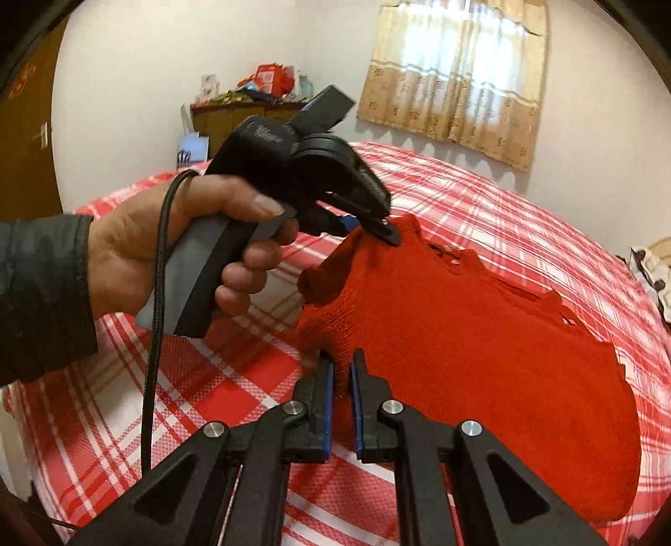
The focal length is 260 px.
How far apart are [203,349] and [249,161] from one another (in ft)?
0.423

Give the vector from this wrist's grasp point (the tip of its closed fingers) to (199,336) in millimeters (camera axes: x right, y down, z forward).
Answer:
(-84, -8, 9)

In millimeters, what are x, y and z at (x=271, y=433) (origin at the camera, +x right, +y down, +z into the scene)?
(-19, 41, 64)

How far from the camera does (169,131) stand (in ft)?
4.655

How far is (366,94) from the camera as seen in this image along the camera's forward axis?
1775 mm

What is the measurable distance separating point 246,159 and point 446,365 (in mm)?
185

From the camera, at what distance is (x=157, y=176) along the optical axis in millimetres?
437

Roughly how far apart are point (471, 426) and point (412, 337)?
11.4 cm

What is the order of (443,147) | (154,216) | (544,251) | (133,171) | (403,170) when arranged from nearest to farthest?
(154,216), (544,251), (403,170), (133,171), (443,147)

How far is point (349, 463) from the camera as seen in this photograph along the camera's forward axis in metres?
0.117

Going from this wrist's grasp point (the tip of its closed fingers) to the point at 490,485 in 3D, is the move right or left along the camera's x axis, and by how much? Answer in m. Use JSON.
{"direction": "right", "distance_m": 0.036}

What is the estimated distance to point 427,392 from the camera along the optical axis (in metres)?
0.147

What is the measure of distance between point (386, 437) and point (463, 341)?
142 mm

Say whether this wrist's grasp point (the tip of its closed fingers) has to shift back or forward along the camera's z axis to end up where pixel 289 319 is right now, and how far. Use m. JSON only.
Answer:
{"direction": "forward", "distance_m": 0.067}

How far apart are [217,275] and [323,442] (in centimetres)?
10.8

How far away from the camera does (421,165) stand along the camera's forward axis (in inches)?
32.90

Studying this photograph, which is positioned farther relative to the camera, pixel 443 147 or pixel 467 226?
pixel 443 147

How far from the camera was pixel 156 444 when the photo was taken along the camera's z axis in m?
0.101

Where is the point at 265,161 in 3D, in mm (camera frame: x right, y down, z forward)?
(-41, -74, 131)

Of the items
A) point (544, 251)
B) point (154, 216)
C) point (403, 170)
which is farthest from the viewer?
point (403, 170)

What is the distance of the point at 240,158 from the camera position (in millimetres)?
127

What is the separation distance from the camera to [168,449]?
0.101m

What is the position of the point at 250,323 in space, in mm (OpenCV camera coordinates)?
(-67, 26, 188)

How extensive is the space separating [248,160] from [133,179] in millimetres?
2120

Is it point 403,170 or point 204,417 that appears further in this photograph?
point 403,170

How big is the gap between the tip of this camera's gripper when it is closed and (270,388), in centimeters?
5.2
